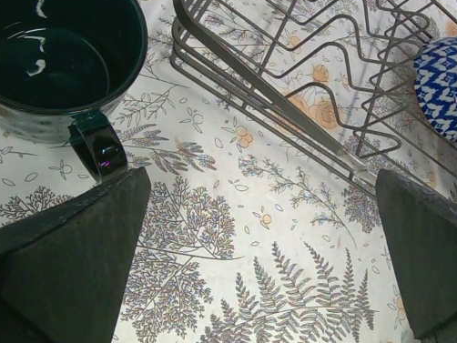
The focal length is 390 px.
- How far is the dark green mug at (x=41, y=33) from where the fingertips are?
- Roughly 19.2 cm.
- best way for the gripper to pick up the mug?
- Close the jaws gently on the handle or across the rim, and keep it upright in case there's anything inside.
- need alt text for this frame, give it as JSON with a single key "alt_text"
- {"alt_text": "Wrist camera view of a mug and a wire rack on a tablecloth printed with ferns and flowers, with two dark gripper fingers at the sides."}
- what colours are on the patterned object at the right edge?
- It's blue and white.
